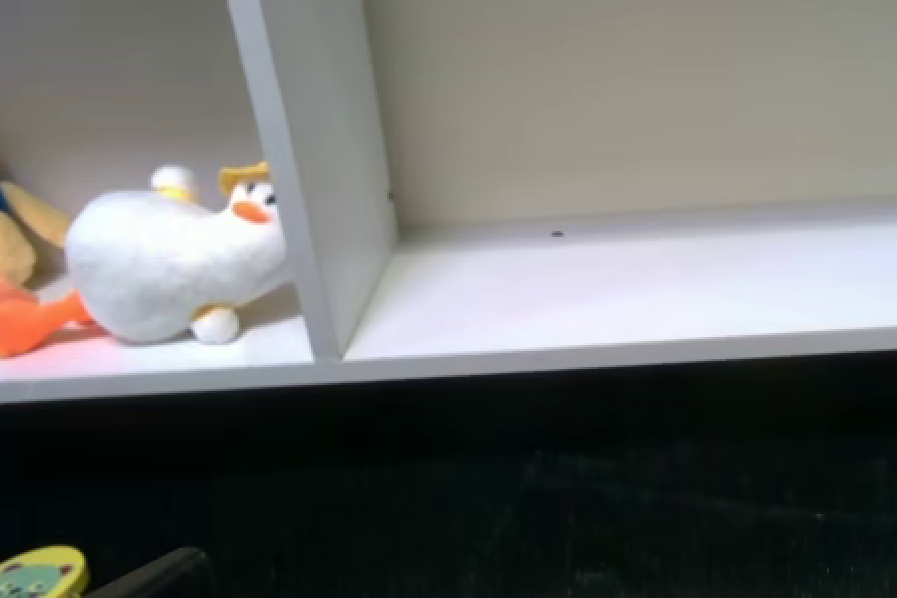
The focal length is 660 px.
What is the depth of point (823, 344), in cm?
30.8
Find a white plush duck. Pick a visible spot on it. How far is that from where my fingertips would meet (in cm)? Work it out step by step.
Where the fingertips would meet: pixel (532, 569), depth ≈ 9.9 cm
White plush duck: pixel (175, 261), depth ≈ 30.8 cm
Ahead = object depth - fingertip depth = 30.8 - 9.9 = 20.9 cm
Right of the fingertips ≈ -16.7 cm
Down from the fingertips ≈ -8.0 cm
Total distance = √(ahead² + right² + down²) = √(20.9² + (-16.7)² + (-8.0)²) = 27.9 cm
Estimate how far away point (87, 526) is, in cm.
35.0
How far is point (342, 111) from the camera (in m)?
0.335
